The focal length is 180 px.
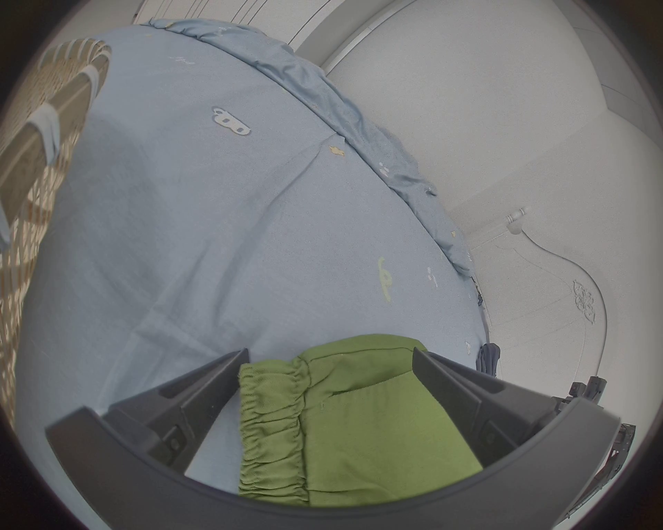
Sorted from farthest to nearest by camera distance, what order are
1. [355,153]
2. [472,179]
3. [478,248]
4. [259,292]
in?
[472,179], [478,248], [355,153], [259,292]

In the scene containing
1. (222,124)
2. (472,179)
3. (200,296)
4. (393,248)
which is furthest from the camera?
(472,179)

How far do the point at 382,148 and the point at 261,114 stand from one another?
1.084 ft

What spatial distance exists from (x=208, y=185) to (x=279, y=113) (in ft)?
0.692

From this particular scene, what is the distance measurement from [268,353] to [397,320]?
13.9cm

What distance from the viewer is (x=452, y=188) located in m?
1.276

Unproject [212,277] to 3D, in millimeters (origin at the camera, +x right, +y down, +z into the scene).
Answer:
(-60, 6, 80)

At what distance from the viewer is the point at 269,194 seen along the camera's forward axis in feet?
0.428

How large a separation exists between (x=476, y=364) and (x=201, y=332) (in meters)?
0.622

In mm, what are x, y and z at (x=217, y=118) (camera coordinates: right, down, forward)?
(-112, -144, 124)

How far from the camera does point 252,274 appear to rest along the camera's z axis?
96 mm

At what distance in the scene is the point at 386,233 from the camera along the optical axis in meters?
0.256

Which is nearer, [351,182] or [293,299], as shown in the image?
[293,299]

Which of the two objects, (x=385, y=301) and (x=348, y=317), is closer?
(x=348, y=317)

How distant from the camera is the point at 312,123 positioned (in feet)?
0.911

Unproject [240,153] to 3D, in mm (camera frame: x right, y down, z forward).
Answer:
(-78, -96, 128)

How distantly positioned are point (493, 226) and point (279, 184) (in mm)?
1447

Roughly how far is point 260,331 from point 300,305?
0.101 ft

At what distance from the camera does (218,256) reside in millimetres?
86

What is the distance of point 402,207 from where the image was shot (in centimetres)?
40.3

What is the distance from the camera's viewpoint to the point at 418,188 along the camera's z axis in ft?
1.535

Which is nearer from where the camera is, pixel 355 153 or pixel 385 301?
pixel 385 301

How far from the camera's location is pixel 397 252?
0.253 m
